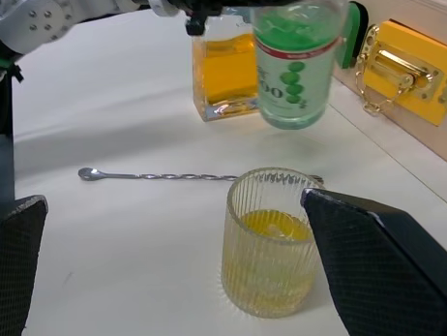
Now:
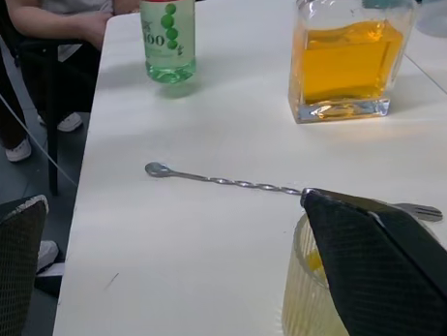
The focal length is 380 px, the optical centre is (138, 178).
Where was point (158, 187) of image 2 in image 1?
[93, 189]
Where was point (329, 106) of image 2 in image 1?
[227, 105]
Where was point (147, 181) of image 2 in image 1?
[82, 185]
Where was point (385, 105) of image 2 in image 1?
hidden
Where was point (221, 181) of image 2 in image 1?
[149, 177]
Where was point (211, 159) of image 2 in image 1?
[137, 159]
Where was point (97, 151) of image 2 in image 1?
[27, 164]
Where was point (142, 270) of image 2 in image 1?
[95, 264]
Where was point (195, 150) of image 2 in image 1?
[122, 153]
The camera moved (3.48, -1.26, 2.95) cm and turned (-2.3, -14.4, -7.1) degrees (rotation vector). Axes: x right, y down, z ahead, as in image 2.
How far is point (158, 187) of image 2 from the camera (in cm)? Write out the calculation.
Same point in image 1: (93, 189)
Lens distortion: small
Without the rotation = (93, 189) rotated by (2.3, 14.4, 7.1) degrees = (189, 174)
Disparity in x = 189 - 158 = 31 px
Pixels from centre = 189 - 138 = 51 px
Depth = (focal length · move right - pixels from centre · move ahead) / disparity = (380 · 3.48 - 51 · 2.95) / 31 = (1322.4 - 150.45) / 31 = 1171.95 / 31 = 37.8 cm
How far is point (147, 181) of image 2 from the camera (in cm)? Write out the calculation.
Same point in image 1: (82, 185)
Lens distortion: small
Without the rotation = (82, 185) rotated by (2.3, 14.4, 7.1) degrees = (178, 169)
Disparity in x = 178 - 147 = 31 px
Pixels from centre = 178 - 138 = 40 px
Depth = (focal length · move right - pixels from centre · move ahead) / disparity = (380 · 3.48 - 40 · 2.95) / 31 = (1322.4 - 118) / 31 = 1204.4 / 31 = 38.9 cm
